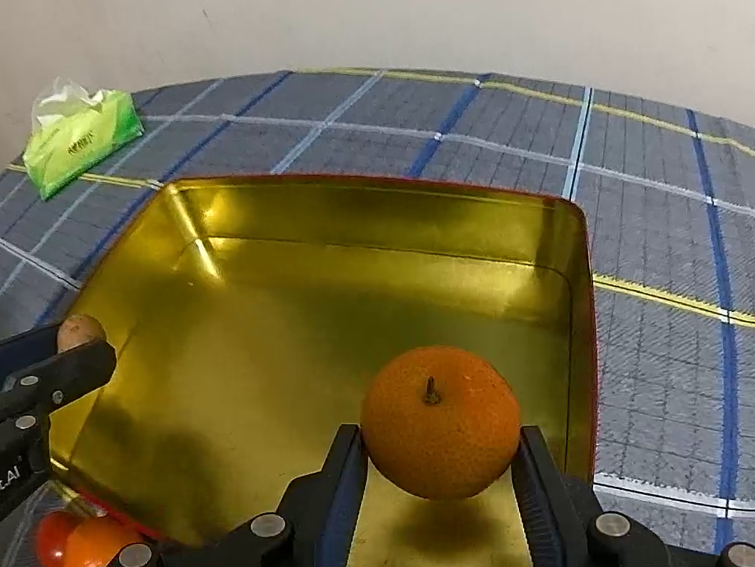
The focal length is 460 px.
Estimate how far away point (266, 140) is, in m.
0.343
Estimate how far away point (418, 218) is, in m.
0.228
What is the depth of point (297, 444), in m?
0.184
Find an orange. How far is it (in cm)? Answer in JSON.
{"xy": [440, 420], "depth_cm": 10.3}
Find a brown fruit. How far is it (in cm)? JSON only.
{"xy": [80, 332], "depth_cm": 14.2}
